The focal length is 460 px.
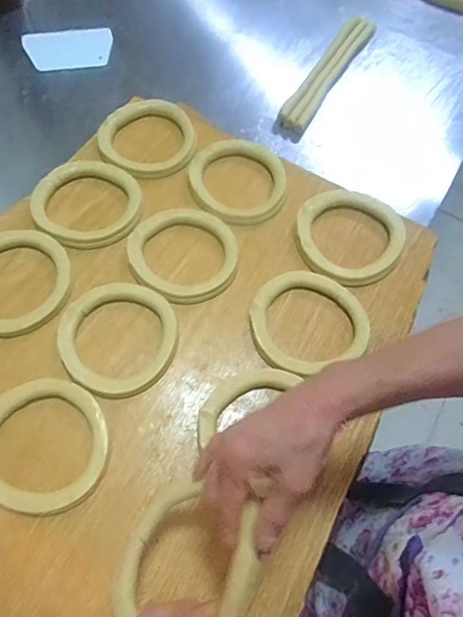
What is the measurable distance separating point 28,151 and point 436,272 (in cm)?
141.3

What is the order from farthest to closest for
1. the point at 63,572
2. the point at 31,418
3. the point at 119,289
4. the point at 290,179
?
1. the point at 290,179
2. the point at 119,289
3. the point at 31,418
4. the point at 63,572

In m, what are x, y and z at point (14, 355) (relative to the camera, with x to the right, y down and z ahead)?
(-0.257, 0.056, 0.548)

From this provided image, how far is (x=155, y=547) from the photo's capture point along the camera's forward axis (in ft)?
1.507

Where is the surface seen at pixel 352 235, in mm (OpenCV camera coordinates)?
(172, -104, 659)

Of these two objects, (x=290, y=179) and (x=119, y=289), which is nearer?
(x=119, y=289)

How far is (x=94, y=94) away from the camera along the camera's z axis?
781 millimetres

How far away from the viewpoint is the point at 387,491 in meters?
0.537

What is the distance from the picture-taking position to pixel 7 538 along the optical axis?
457 millimetres

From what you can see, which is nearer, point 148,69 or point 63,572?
point 63,572

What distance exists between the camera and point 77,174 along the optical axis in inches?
26.40

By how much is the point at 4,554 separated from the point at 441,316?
1.553 meters

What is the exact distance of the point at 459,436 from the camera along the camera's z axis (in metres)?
1.422

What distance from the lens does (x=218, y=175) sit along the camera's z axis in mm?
700

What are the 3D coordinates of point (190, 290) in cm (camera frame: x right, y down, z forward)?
(-5.3, -2.3, 60.1)

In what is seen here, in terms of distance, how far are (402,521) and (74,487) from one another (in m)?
0.327

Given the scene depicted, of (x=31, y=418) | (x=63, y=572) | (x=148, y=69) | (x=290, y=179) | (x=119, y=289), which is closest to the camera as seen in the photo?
(x=63, y=572)

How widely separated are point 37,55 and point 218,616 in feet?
2.882

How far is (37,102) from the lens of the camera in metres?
0.767

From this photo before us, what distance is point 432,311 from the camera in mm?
1660

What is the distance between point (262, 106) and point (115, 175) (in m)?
0.287

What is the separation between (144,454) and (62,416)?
10.0 cm
